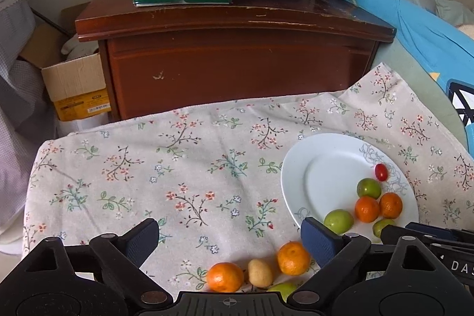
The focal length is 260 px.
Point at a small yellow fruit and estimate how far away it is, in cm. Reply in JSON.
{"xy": [260, 273], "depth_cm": 21.7}
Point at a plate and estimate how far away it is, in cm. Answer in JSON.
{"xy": [320, 176], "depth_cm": 32.3}
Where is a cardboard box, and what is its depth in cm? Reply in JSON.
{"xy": [73, 86], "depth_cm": 40.2}
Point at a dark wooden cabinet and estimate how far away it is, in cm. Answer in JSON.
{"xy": [237, 57], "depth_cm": 34.2}
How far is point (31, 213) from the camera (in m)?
0.241
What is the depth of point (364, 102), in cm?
43.4
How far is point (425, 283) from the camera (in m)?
0.052
